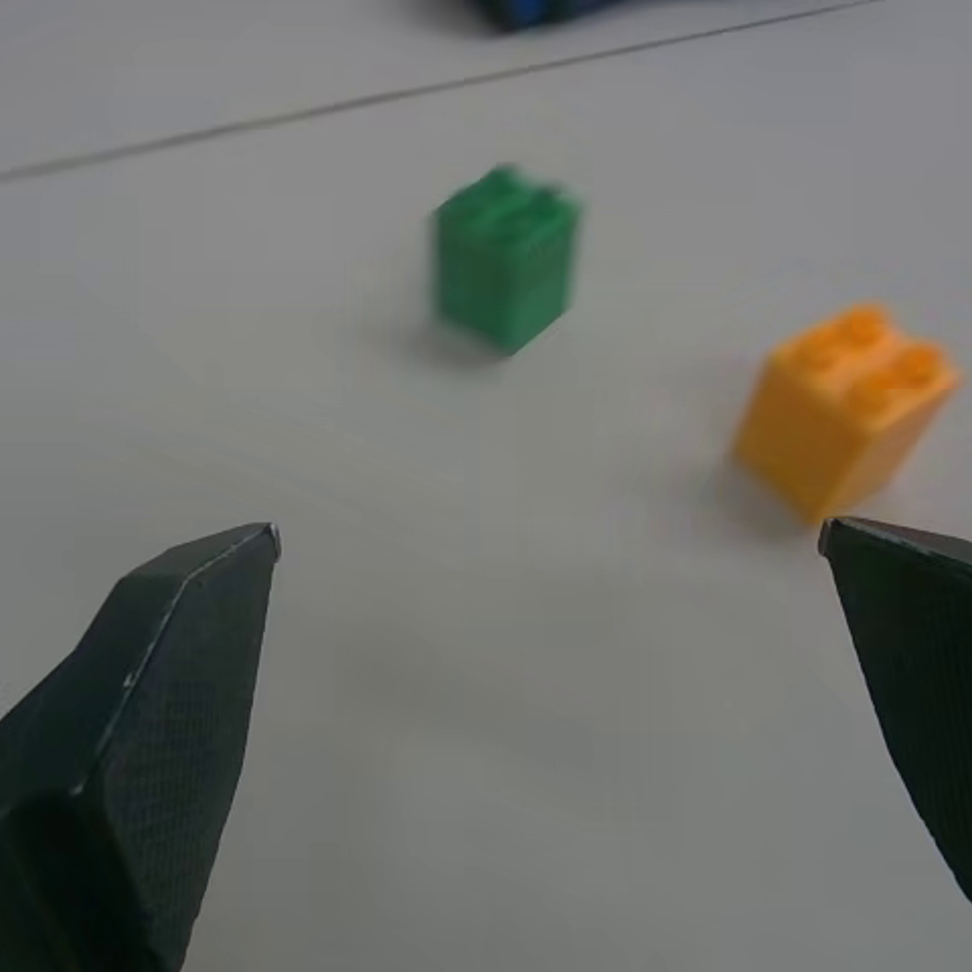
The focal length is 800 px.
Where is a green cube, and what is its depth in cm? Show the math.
Location: (505, 256)
Edges: (491, 347), (513, 166)
Size in the image = sqrt((513 - 491)**2 + (347 - 166)**2) = 182 px
Physical size ~ 4.8 cm
Distance from the camera = focal length * physical size / size in the image = 800 * 4.8 / 182 = 21.1 cm
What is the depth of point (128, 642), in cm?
6.5
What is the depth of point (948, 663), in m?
0.07
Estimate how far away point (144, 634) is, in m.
0.07
